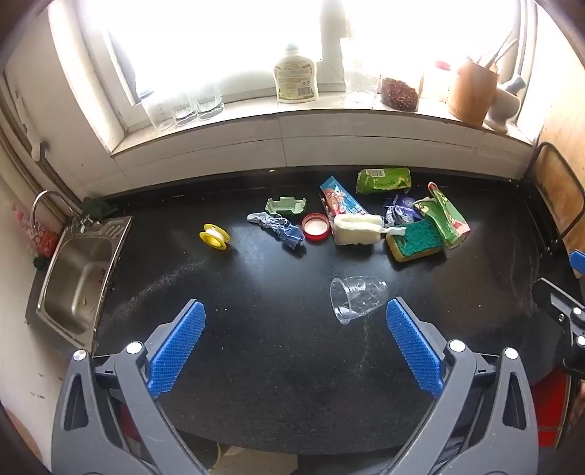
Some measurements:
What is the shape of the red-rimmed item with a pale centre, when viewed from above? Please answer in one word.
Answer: Round
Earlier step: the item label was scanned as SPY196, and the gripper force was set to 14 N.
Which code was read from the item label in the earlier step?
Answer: The code read from the item label was SPY196.
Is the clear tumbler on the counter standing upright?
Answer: No, the clear tumbler on the counter is lying on its side.
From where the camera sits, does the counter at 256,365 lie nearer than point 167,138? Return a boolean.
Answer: true
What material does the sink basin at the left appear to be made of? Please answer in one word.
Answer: Metal
